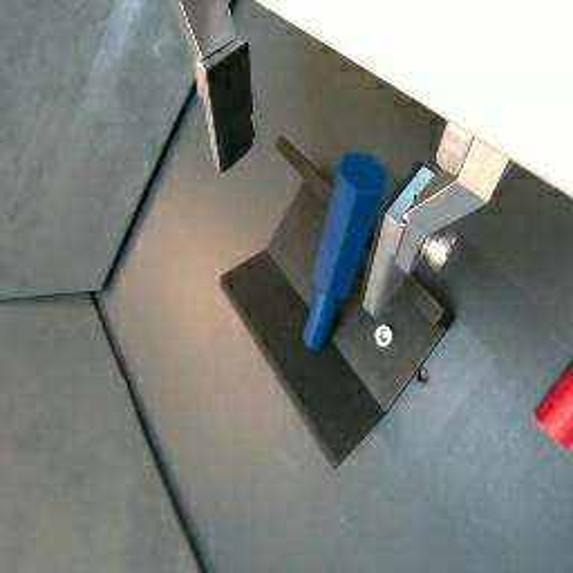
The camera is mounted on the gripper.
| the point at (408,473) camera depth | 20.3 cm |
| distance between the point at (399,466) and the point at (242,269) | 13.8 cm |
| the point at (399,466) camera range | 20.5 cm |
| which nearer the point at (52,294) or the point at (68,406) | the point at (68,406) |
